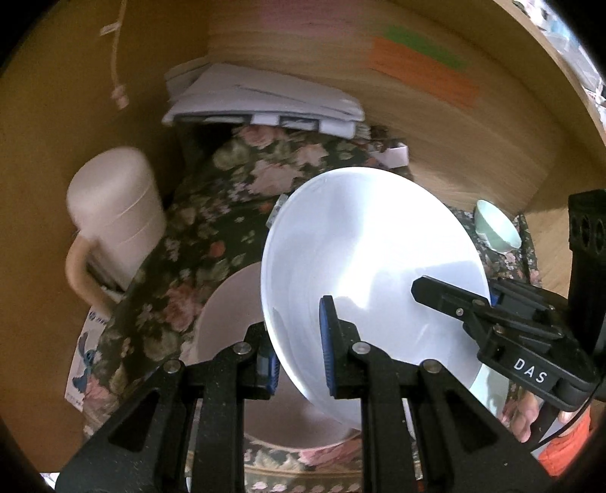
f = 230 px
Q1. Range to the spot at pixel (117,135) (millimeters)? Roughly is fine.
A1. about 149 millimetres

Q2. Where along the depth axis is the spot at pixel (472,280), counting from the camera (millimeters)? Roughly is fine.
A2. about 127 millimetres

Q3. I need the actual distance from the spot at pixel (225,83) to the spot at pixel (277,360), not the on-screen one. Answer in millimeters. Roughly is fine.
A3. about 291 millimetres

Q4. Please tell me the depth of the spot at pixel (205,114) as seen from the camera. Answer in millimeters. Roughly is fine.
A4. about 192 millimetres

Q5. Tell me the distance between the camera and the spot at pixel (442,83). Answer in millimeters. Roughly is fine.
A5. about 262 millimetres

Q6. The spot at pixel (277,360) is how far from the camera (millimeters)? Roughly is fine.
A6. about 79 millimetres

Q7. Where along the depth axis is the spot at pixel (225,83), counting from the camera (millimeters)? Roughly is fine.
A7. about 221 millimetres

